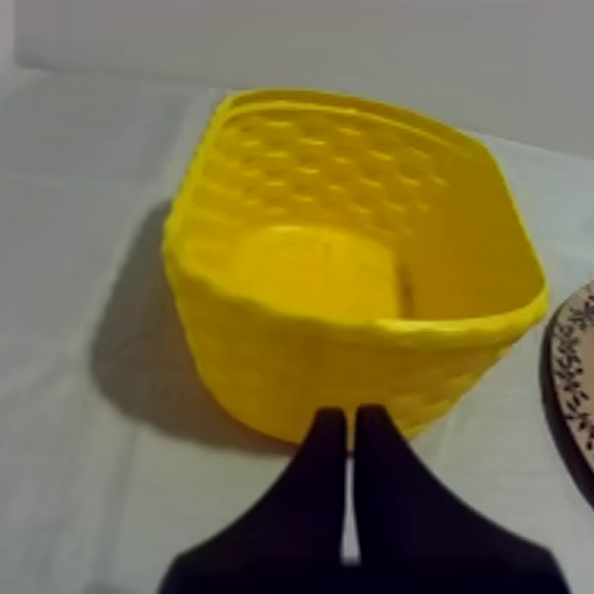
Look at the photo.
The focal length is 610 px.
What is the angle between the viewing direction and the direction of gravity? 48°
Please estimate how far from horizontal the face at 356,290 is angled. 1°
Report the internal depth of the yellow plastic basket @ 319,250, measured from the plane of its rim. 11 cm
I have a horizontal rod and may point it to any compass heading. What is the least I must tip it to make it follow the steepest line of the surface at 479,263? 78°
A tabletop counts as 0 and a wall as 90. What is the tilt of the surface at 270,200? 77°
